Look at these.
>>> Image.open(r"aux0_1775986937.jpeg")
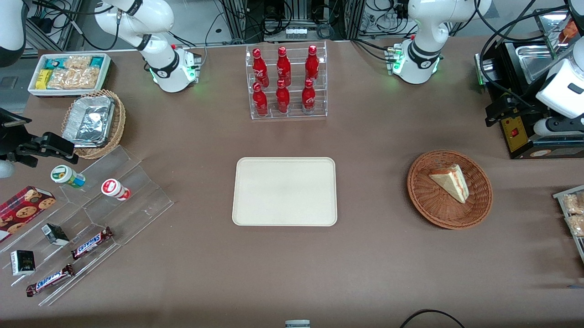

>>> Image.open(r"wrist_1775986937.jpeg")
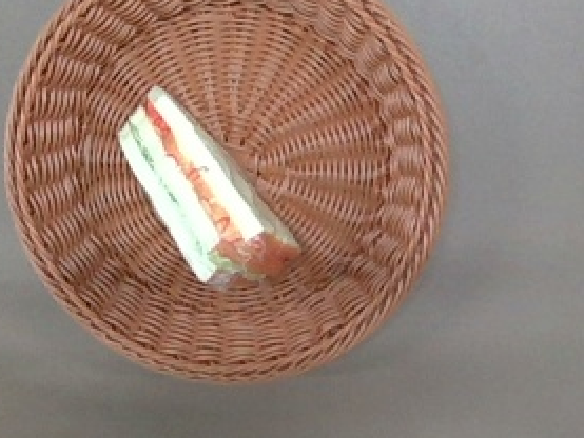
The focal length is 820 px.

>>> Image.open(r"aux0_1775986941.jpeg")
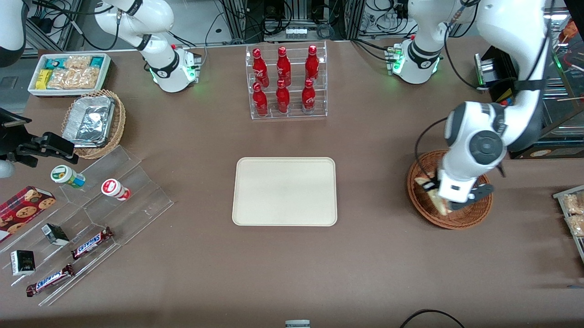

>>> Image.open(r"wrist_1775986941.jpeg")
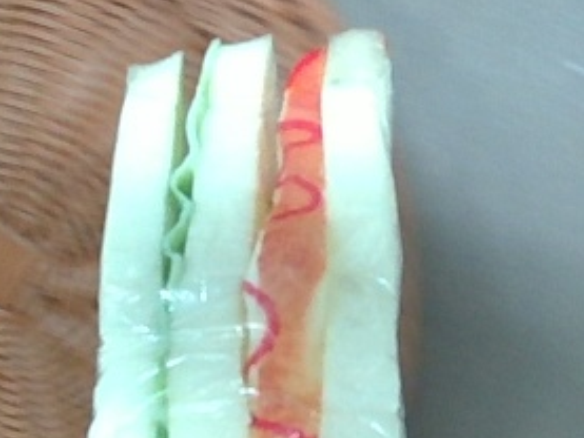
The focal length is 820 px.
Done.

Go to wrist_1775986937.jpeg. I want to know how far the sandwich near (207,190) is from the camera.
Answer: around 50.3 cm
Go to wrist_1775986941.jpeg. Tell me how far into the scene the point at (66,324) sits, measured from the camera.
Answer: around 30.0 cm
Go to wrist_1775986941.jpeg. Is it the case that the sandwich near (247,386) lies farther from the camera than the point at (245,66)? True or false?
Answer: false
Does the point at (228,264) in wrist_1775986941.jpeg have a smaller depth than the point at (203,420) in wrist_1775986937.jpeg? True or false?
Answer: true
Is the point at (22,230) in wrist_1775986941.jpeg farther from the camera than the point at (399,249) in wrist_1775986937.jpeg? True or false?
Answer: false
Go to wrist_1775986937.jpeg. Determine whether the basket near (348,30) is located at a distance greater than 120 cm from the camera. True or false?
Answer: false
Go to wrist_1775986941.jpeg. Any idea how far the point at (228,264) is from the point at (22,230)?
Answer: around 19.2 cm
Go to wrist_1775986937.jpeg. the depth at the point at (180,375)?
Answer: around 56.5 cm
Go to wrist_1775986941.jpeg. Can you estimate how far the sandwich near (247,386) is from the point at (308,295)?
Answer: around 1.7 cm
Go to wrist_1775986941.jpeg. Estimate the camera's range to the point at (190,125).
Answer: around 14.3 cm
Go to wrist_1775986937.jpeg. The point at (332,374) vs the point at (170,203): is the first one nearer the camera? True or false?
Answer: false
